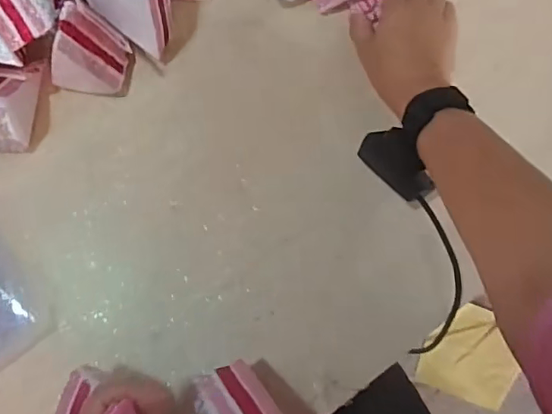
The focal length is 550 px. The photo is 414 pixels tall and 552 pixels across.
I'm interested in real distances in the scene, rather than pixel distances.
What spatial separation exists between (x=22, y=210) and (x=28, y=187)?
0.023 m

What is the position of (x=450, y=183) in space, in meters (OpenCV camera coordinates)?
(0.136, -0.020, 0.445)

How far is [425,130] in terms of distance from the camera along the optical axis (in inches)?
18.50

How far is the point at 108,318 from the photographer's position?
0.511 meters

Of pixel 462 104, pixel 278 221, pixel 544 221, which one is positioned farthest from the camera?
pixel 278 221

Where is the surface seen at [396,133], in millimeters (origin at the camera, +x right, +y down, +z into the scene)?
(104, -65, 490)

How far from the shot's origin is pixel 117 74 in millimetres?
520

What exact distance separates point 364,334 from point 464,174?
6.72 inches

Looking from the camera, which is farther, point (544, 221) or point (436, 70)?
point (436, 70)

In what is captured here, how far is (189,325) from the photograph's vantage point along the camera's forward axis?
1.688ft

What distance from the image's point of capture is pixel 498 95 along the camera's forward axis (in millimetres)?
558

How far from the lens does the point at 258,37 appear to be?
0.553m

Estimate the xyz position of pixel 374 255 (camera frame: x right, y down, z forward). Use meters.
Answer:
(0.088, 0.044, 0.515)

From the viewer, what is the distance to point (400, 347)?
1.669 ft

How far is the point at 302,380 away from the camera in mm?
507

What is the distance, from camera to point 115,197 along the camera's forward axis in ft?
1.739

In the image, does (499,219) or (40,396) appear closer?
(499,219)

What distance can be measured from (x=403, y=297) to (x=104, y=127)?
0.327m

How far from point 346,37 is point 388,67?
0.196 ft

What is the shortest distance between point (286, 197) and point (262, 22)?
184 mm

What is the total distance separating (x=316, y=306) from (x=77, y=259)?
229 millimetres

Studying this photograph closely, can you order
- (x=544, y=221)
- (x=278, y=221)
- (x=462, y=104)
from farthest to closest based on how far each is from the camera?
(x=278, y=221) > (x=462, y=104) > (x=544, y=221)

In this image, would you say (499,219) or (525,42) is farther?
(525,42)
